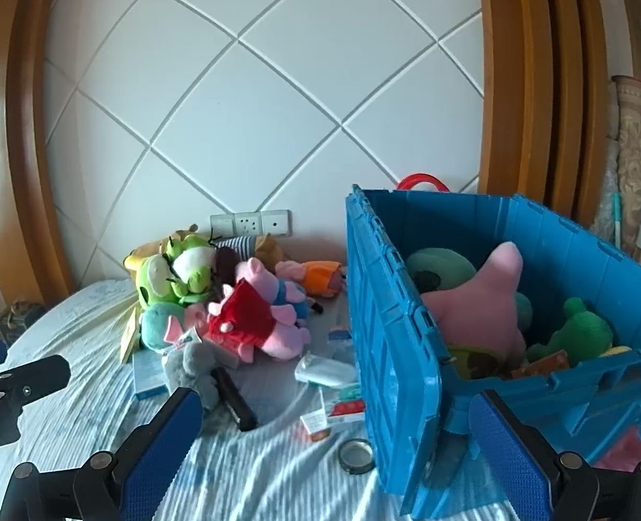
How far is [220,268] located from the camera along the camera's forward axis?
679 millimetres

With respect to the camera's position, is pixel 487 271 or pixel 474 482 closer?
pixel 474 482

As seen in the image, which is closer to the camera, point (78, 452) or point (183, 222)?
point (78, 452)

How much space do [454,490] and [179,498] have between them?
0.37 metres

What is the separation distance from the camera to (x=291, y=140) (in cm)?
92.1

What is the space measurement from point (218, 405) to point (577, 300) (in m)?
0.62

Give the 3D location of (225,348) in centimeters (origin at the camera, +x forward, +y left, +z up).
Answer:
(58.9, 18.4, -16.6)

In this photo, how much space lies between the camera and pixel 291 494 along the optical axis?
35.4cm

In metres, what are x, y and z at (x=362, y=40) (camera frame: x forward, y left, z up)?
(0.801, -0.114, 0.660)

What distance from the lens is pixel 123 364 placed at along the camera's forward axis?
0.61 m

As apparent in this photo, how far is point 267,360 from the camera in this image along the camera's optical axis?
0.63 metres

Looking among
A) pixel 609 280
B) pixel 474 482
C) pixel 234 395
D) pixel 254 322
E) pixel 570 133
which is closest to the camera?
pixel 474 482

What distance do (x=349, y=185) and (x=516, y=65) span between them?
0.66 metres

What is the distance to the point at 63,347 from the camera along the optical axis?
652 millimetres

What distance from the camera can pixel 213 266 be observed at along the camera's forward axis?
67.7 cm

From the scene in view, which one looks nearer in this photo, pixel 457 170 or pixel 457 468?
pixel 457 468

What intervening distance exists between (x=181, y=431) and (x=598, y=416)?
31.8cm

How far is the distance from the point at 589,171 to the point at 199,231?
4.377 ft

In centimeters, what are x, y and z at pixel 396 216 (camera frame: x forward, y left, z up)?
(69.1, -16.3, 9.7)

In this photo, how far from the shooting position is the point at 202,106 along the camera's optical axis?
2.819 ft

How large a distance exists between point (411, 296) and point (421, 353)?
58mm

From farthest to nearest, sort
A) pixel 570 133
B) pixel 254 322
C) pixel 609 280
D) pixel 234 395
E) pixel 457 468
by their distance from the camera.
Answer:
pixel 570 133 > pixel 254 322 > pixel 234 395 > pixel 609 280 > pixel 457 468

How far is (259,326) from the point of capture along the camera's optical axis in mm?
572
